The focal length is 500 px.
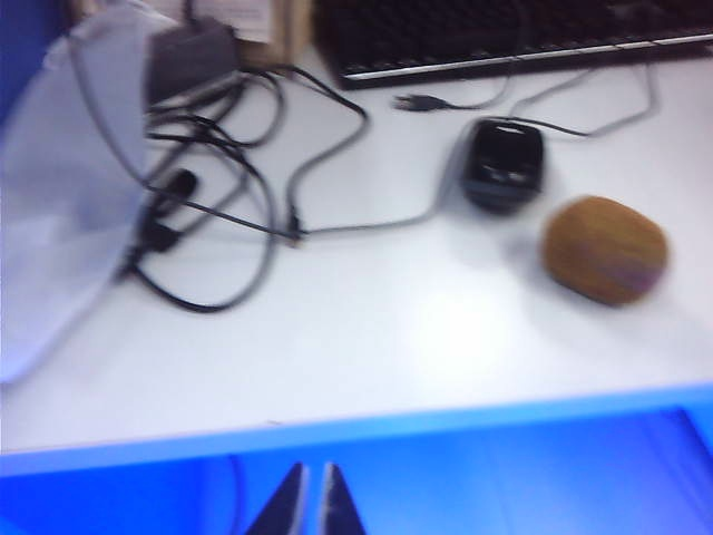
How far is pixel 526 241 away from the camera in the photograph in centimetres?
34.3

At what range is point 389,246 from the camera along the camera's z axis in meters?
0.331

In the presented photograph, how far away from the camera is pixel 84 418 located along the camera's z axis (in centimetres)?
24.3

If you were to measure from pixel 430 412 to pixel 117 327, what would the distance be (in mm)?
175

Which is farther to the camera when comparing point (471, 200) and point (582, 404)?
point (471, 200)

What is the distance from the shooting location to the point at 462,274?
0.319 m

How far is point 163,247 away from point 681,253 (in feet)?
1.115

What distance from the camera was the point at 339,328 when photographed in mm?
287

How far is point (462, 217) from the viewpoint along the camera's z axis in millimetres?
355

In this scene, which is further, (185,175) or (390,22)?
(390,22)

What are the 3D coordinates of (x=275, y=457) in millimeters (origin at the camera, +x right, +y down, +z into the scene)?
(-46, 97, 260)

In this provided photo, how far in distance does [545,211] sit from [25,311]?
0.323 metres

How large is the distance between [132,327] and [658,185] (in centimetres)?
38.4

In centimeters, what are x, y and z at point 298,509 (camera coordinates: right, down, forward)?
(-1.1, 3.9, 8.2)

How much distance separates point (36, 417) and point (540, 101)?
445 millimetres

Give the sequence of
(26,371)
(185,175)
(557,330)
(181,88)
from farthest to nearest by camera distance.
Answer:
1. (181,88)
2. (185,175)
3. (557,330)
4. (26,371)

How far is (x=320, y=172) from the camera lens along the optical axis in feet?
1.239

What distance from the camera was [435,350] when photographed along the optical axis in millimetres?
281

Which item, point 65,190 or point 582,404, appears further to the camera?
point 65,190

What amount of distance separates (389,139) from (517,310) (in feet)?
0.600

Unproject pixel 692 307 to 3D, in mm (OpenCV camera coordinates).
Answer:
(201, 23, 313)

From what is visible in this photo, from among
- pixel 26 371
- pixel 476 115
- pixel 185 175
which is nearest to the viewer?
pixel 26 371

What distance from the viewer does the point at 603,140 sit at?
42.8 centimetres
